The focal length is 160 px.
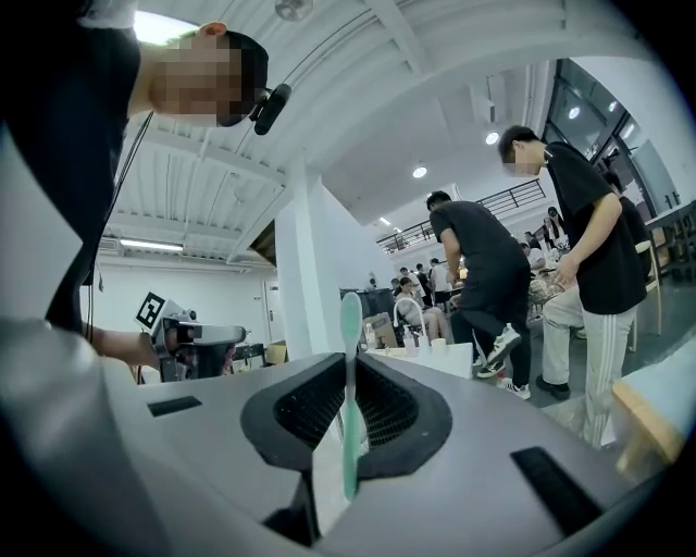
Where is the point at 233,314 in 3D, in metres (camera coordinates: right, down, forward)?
(-3.003, 1.056, 3.666)

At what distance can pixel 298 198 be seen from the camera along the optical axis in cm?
151.0

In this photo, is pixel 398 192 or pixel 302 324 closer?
pixel 302 324

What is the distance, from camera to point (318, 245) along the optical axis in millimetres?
1372

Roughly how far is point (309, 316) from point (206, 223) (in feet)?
8.86

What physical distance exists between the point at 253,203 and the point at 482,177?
736.9cm

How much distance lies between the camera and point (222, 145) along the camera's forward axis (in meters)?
1.19

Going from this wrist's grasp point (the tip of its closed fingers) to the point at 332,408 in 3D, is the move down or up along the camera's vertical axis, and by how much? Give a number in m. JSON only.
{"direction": "down", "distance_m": 0.028}

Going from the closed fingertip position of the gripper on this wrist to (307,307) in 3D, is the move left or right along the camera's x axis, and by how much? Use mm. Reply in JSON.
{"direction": "left", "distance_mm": 344}

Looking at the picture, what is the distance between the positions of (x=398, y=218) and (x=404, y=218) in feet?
0.87

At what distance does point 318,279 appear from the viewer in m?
1.27

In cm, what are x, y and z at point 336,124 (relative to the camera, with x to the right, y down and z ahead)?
(-12.2, -144.9, 125.6)

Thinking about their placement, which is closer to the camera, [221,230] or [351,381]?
[351,381]

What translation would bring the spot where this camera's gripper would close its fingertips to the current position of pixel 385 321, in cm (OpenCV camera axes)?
(43.5, 50.5, 176.0)

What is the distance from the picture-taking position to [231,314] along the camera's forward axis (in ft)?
11.88

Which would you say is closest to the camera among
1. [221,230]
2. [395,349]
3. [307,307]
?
[395,349]

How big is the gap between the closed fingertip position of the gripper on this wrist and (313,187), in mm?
1744

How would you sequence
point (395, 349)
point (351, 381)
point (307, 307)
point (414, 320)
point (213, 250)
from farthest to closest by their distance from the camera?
point (213, 250) > point (414, 320) > point (307, 307) > point (395, 349) > point (351, 381)

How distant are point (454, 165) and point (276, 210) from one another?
6.59 metres

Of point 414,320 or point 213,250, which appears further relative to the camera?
point 213,250

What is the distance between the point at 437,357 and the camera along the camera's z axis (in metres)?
0.77

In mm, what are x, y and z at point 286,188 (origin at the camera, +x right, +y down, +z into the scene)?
(-762, -1041, 1790)

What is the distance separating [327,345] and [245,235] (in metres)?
2.50

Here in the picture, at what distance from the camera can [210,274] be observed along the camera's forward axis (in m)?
3.46

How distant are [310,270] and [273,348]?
1.58 m

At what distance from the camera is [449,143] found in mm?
3994

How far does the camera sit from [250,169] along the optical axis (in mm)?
1479
